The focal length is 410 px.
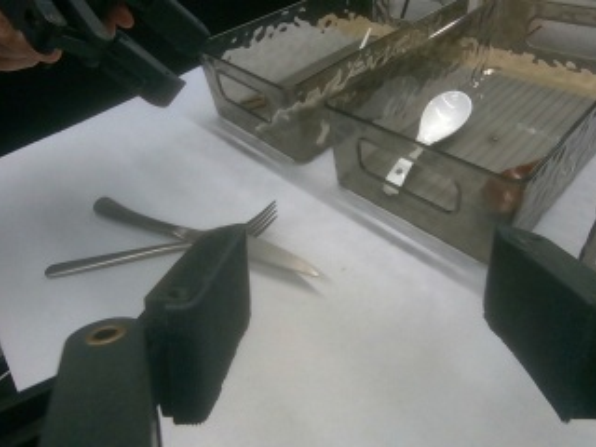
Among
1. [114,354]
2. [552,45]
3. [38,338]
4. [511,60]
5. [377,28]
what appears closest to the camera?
[114,354]

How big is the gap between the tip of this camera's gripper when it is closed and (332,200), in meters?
0.224

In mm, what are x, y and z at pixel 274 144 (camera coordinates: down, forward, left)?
(-75, 389, 21)

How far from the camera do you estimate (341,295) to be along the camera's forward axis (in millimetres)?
268

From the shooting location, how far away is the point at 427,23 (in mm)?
391

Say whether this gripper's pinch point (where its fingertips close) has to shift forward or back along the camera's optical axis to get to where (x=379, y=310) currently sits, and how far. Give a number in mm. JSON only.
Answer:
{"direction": "forward", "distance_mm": 143}

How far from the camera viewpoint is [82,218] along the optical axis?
374 mm

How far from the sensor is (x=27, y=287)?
32.7 cm

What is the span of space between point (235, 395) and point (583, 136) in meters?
0.275

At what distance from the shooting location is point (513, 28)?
1.309 ft

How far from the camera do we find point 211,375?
0.254ft

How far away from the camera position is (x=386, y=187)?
0.963ft

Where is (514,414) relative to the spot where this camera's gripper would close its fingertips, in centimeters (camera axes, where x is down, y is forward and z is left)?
(9.1, 8.5, -9.2)

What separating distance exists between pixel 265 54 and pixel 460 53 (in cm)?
21.4

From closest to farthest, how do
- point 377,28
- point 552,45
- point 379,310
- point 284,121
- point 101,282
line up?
1. point 379,310
2. point 101,282
3. point 284,121
4. point 552,45
5. point 377,28

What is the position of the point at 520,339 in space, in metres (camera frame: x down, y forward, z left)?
(0.024, 0.081, -0.047)

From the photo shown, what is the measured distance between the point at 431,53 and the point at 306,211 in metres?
0.185

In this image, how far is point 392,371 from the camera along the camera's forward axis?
225 mm

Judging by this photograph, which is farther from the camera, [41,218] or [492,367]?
[41,218]

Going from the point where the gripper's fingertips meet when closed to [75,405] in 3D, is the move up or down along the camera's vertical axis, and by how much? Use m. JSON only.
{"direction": "down", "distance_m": 0.017}

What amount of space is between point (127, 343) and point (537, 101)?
430 mm

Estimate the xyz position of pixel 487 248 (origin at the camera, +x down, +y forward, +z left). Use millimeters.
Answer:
(16, 250, -121)

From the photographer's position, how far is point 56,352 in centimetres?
27.9

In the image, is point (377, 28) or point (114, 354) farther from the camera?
point (377, 28)

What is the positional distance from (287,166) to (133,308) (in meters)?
0.175

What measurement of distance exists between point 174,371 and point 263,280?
8.53 inches
